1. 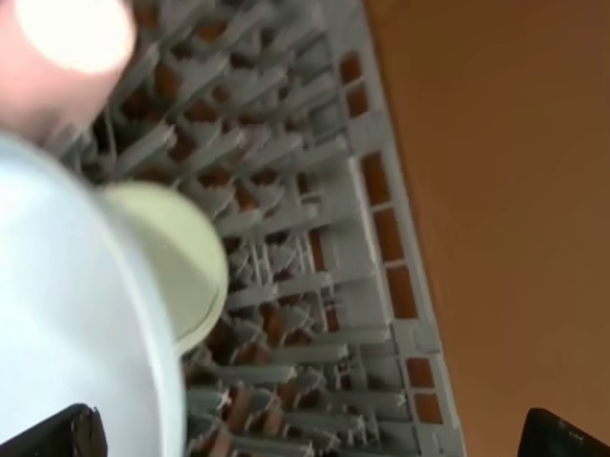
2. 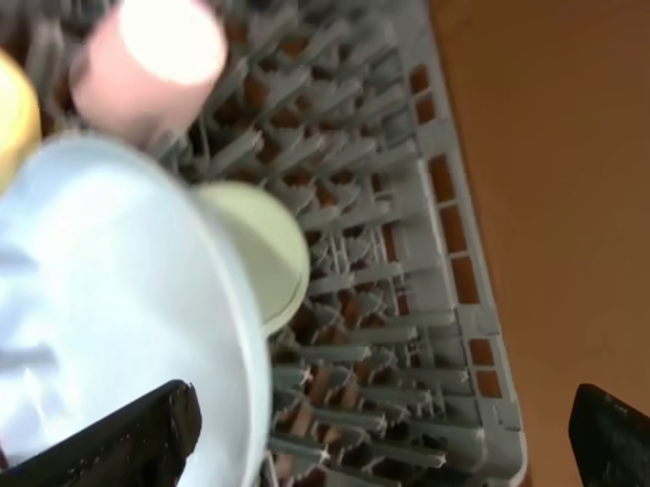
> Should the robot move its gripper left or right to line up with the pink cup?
Left.
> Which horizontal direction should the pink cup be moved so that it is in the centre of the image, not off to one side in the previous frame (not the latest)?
Right.
